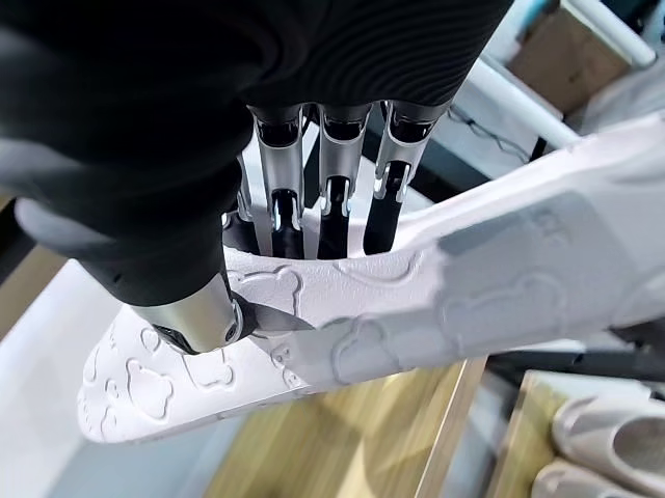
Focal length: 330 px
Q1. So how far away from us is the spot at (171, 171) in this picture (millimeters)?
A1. Approx. 52 millimeters.

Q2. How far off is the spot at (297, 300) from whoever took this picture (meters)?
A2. Approx. 0.119 meters.

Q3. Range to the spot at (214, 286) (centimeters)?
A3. Approx. 8.4 centimeters.

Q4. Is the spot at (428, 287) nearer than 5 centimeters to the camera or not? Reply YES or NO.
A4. NO.

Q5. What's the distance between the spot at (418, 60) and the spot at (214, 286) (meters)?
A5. Approx. 0.069 meters.

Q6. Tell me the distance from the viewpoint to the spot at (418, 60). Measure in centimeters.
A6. Approx. 6.9 centimeters.

